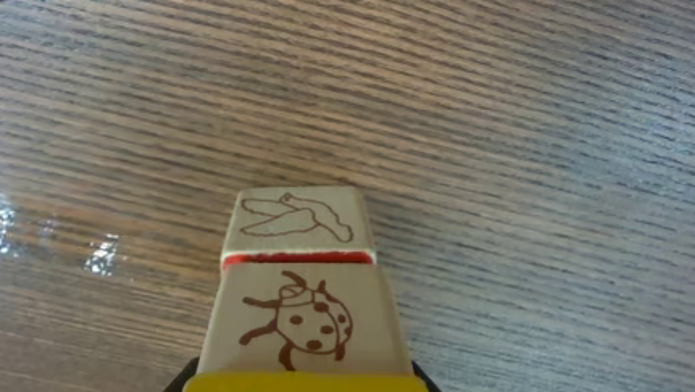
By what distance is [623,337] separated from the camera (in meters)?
0.15

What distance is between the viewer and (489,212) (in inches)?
5.21

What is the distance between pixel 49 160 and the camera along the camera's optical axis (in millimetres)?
118

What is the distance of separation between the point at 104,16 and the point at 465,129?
0.273 ft

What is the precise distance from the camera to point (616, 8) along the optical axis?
0.374ft

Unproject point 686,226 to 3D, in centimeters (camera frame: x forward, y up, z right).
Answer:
(13.8, -0.8, 8.5)

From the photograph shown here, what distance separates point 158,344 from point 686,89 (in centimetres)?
14.6

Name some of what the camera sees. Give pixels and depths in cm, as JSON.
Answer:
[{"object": "wooden table", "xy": [568, 81], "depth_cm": 12.0}]

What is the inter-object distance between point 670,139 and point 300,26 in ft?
0.29

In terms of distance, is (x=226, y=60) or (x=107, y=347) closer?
(x=226, y=60)

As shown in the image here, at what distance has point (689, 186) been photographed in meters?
0.13

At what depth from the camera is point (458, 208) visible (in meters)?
0.13

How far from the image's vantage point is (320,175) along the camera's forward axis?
12.5 cm

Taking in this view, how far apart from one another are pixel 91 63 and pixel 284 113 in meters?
0.04

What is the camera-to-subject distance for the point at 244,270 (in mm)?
89

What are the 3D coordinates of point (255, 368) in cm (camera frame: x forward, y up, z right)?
(7.0, -2.3, -1.2)

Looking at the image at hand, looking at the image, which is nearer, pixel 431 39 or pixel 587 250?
pixel 431 39
